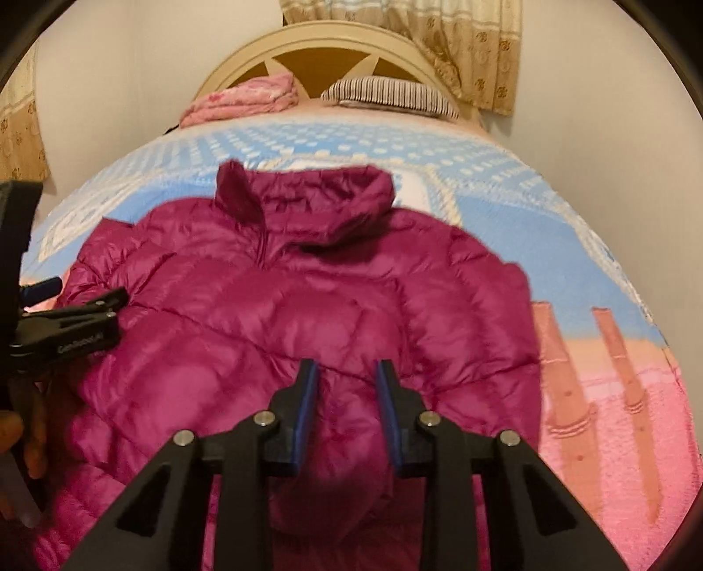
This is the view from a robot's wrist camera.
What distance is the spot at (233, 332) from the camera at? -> 14.0 centimetres.
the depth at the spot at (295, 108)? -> 98.5 centimetres.
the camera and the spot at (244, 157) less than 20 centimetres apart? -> No.
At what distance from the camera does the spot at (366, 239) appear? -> 21.6 centimetres.
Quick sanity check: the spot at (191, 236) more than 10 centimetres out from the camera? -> Yes.
